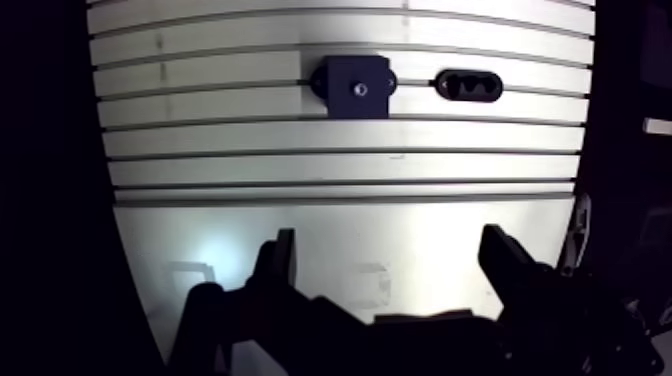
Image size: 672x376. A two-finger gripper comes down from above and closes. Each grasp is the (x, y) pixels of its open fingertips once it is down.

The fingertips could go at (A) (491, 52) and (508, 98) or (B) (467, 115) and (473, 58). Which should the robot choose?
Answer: B

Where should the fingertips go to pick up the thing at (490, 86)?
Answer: [[471, 108], [472, 66]]

